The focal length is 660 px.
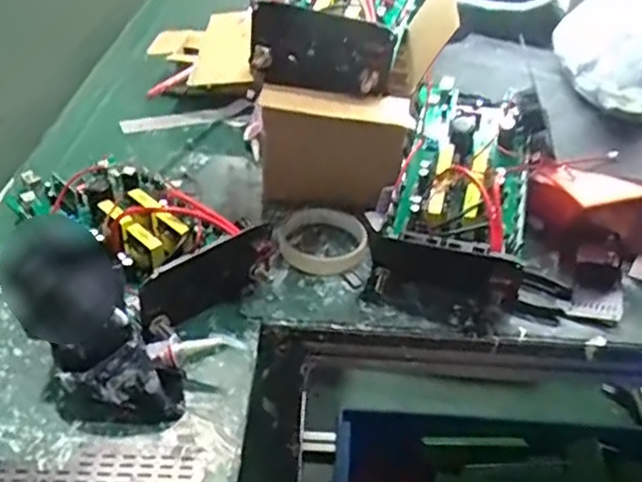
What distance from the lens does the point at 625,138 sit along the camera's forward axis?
27.95 inches

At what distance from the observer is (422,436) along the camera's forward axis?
1040mm

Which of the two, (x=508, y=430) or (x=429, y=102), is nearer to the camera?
(x=429, y=102)

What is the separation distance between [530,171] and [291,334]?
294 millimetres

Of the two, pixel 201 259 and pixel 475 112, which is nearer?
pixel 201 259

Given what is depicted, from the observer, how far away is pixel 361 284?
23.79 inches

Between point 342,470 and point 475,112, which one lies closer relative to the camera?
point 475,112

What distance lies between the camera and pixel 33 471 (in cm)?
44.4

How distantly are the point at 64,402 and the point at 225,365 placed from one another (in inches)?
4.81

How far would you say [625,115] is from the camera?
644 millimetres

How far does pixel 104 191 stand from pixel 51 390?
0.721 feet

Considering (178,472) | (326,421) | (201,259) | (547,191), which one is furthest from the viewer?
(326,421)

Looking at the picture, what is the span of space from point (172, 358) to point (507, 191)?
1.163 feet

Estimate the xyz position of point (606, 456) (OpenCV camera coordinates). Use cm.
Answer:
(44.9, 33.9, 103.6)

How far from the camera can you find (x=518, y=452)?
1.03m

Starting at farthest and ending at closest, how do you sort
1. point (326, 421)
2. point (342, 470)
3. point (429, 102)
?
point (326, 421)
point (342, 470)
point (429, 102)

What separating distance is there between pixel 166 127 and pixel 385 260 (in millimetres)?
358

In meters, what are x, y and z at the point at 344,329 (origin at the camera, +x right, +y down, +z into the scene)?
(0.020, 0.077, 0.573)

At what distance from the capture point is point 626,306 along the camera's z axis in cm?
61.0

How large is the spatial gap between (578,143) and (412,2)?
10.12 inches

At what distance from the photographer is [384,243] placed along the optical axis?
0.57 meters

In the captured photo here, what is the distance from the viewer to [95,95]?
872 mm

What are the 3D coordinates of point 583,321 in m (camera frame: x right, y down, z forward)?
(0.235, 0.072, 0.588)
